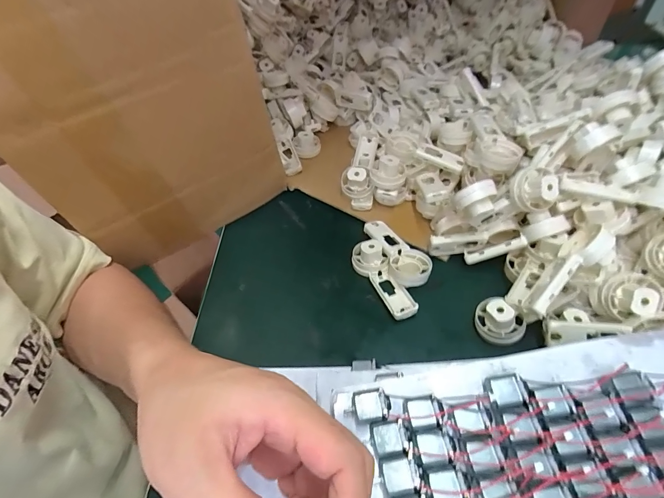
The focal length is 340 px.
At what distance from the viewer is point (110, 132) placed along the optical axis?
28.2cm

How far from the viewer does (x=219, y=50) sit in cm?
27.9

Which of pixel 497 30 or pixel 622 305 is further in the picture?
pixel 497 30

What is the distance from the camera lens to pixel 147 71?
267 mm

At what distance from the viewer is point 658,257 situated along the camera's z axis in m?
0.288

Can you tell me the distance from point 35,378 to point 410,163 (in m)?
0.385

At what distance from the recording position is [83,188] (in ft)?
0.977

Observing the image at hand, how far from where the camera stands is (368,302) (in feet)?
1.098

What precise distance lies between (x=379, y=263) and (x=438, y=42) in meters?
0.482

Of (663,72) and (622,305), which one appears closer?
(622,305)

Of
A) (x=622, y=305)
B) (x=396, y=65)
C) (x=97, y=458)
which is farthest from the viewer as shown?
(x=396, y=65)

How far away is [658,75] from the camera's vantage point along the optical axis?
37.9 centimetres

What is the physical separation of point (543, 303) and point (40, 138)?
402 millimetres

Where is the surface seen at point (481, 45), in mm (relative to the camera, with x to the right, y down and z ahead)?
(255, -347, 583)

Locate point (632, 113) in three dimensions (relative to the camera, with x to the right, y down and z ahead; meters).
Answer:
(0.280, -0.126, 0.319)

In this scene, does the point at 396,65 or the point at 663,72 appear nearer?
the point at 663,72

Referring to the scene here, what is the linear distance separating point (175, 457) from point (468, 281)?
29.1 cm

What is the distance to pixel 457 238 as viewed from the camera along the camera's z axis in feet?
1.131

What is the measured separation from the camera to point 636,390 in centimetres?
20.1

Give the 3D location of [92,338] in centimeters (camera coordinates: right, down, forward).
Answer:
(-18.4, 6.9, 26.3)

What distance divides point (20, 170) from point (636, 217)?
1.738 ft

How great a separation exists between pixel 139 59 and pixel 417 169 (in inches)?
11.51

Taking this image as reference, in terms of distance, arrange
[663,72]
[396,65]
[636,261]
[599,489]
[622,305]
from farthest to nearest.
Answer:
[396,65] > [663,72] > [636,261] > [622,305] > [599,489]
